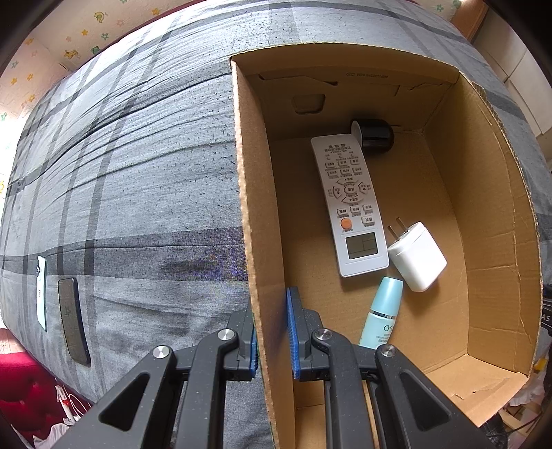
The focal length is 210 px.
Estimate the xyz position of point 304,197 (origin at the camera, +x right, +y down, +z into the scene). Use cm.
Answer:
(3.1, -3.9, 19.9)

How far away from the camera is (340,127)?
0.644ft

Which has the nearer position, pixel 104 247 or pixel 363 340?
pixel 363 340

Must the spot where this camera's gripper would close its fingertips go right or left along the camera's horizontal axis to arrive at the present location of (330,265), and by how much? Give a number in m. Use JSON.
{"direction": "right", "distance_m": 0.053}

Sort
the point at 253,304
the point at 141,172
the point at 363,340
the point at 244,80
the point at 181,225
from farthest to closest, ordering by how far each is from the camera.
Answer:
the point at 141,172 → the point at 181,225 → the point at 363,340 → the point at 244,80 → the point at 253,304

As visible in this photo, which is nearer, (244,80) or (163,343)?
(244,80)

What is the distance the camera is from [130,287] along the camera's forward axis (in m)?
0.212

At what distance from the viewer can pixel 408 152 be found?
19.2 cm

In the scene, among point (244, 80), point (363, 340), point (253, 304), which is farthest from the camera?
point (363, 340)

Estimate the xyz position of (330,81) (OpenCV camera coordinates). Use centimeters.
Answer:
(4.8, -12.9, 13.5)

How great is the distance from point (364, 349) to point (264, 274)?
0.054 metres

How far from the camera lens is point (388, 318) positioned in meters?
0.147

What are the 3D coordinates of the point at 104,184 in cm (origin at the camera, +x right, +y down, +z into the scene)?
(-26.7, -8.6, 25.2)

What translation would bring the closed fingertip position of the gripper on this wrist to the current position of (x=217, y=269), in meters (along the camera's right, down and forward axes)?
(-0.053, -0.004, 0.072)

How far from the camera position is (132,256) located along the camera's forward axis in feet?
0.726

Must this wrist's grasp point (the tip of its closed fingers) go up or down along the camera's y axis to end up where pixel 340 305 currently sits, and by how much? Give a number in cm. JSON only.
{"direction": "down", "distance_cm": 2.6}

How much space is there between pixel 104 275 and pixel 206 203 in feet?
0.600

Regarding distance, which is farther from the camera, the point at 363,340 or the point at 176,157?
the point at 176,157

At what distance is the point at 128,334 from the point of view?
0.200 metres

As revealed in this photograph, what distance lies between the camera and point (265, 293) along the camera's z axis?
0.294ft

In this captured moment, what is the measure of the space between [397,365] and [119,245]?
0.987 feet

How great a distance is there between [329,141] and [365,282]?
13.7 centimetres

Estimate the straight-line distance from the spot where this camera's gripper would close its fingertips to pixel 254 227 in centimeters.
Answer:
5.6

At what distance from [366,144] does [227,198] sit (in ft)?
0.498

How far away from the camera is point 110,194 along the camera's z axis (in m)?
0.246

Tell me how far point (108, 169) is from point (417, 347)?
480 mm

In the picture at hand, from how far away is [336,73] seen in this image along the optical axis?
4.96 inches
